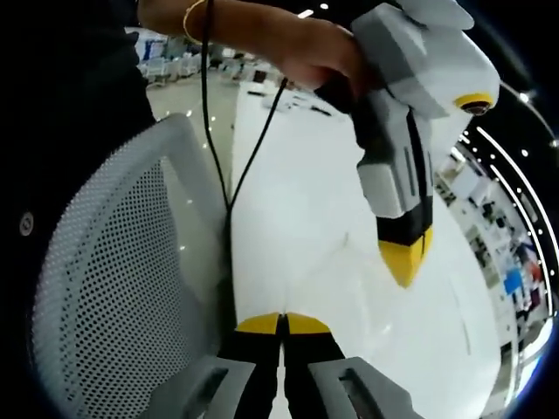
the surface at (156, 339) / the surface at (391, 189) distance	0.198 m
depth to the surface at (391, 189)	0.079 m
direct distance the surface at (390, 214)–the surface at (341, 292)	0.189 m
Euclidean distance the surface at (348, 250) to the surface at (134, 219)	0.297 m
distance camera to the surface at (390, 214)	0.087 m
greater camera distance (the surface at (175, 156), the surface at (134, 219))	the surface at (175, 156)
depth at the surface at (348, 250)	0.296 m
